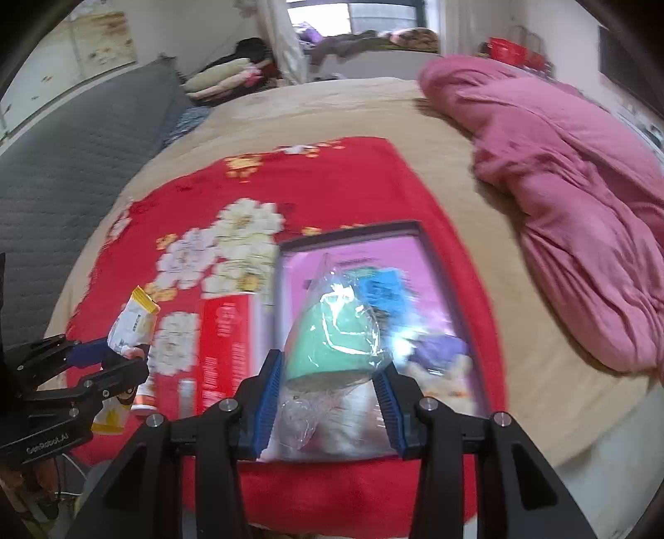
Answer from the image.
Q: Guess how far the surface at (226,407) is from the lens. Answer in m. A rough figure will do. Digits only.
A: 0.07
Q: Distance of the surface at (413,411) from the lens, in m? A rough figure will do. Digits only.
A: 0.07
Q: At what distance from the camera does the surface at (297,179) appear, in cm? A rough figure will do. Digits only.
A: 52
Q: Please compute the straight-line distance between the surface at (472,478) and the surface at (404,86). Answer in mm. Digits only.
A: 1574
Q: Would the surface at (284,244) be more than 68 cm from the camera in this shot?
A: No.
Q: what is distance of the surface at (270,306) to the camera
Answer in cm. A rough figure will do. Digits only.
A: 35
